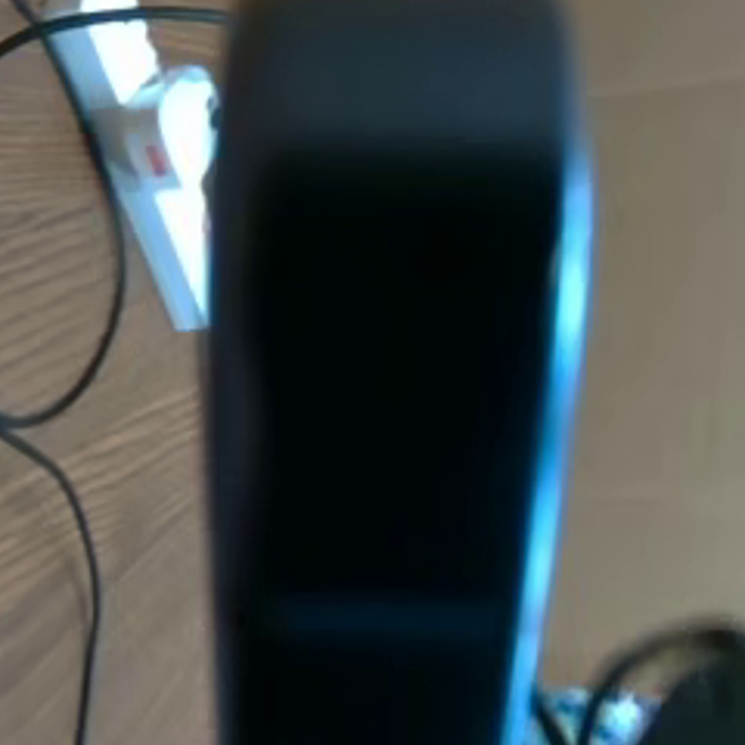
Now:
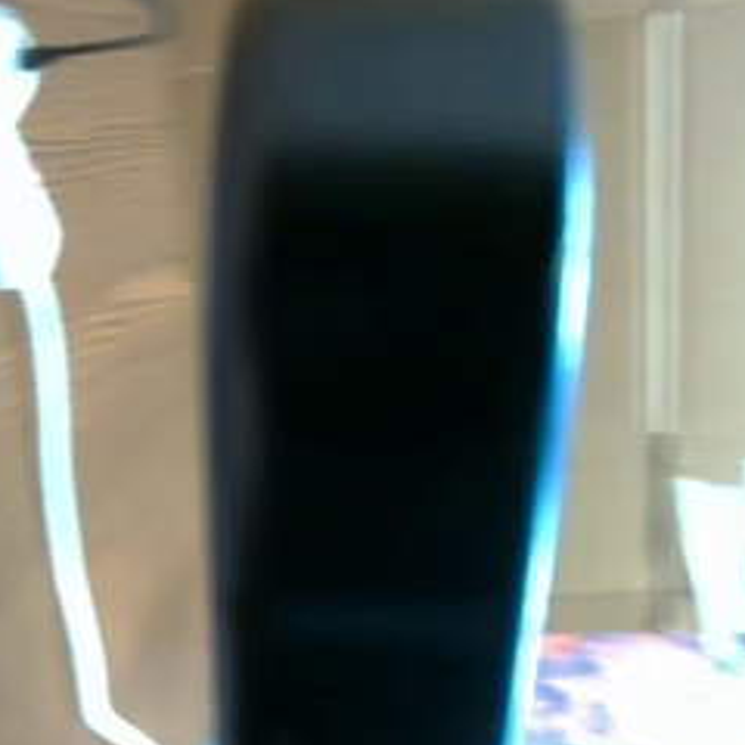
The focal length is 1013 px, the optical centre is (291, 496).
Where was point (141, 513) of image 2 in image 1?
hidden
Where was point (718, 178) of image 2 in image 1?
out of view
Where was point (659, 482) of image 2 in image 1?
out of view
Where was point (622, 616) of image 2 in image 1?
out of view
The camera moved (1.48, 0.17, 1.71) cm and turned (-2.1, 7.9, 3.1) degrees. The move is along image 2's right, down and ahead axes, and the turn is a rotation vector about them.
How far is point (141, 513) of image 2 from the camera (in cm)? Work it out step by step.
Same point in image 1: hidden, so can't triangulate
Estimated depth ≈ 81.6 cm
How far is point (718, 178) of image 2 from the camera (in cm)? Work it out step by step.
Same point in image 1: out of view, so can't triangulate
Estimated depth ≈ 90.0 cm
